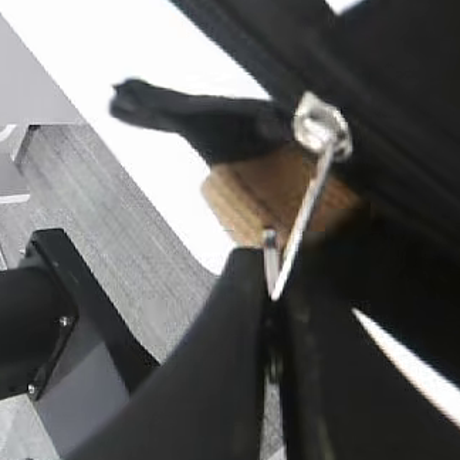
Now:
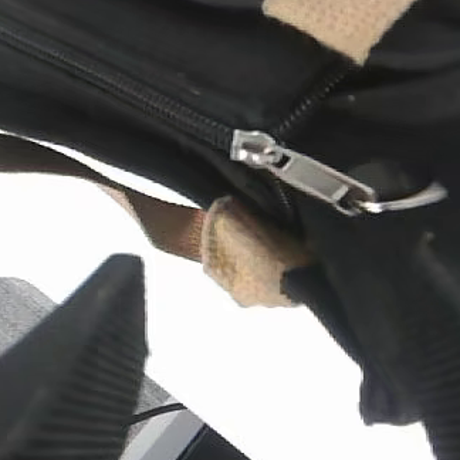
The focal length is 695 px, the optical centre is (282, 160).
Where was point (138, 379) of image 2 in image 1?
on the gripper
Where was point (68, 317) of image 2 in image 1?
on the gripper
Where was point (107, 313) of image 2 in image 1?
on the gripper
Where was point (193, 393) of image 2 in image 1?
out of view
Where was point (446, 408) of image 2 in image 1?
on the gripper
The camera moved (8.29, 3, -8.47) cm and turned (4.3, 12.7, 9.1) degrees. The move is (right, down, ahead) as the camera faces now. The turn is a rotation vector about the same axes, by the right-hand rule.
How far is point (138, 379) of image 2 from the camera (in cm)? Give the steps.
In image 1: it moves with the camera, so can't triangulate
Estimated depth: about 11.4 cm
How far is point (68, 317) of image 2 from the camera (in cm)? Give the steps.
In image 1: it moves with the camera, so can't triangulate
Estimated depth: about 9.3 cm
